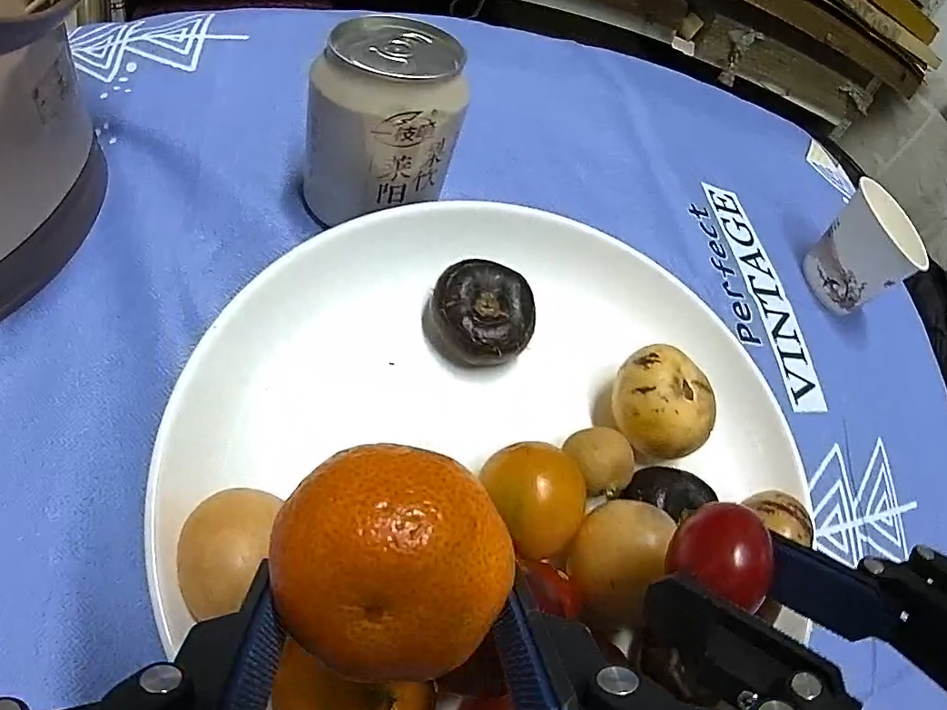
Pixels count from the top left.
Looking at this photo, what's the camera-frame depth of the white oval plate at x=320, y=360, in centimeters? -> around 20.8 centimeters
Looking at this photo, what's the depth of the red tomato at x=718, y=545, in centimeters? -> around 11.8 centimeters
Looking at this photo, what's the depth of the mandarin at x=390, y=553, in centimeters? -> around 9.1 centimeters
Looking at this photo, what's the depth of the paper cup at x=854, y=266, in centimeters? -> around 26.2 centimeters
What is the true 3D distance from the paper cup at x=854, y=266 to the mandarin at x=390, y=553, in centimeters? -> around 37.4 centimeters
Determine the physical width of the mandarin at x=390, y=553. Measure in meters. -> around 0.043 meters
